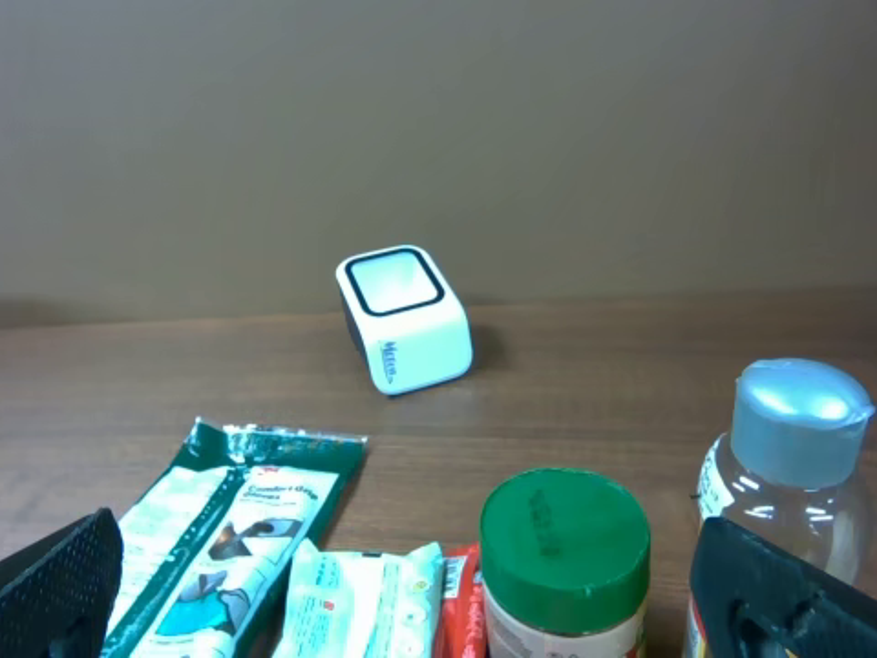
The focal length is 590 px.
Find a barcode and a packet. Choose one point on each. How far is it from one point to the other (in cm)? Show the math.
Barcode: at (455, 563), depth ≈ 30.8 cm
Packet: at (362, 594), depth ≈ 28.5 cm
Difference across the image ≈ 4.7 cm
Depth difference = 30.8 − 28.5 = 2.3 cm
Total distance = √(difference across the image² + depth difference²) = √(4.7² + 2.3²) = 5.2 cm
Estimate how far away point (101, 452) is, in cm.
47.4
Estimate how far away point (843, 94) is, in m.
0.491
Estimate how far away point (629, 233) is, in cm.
57.7
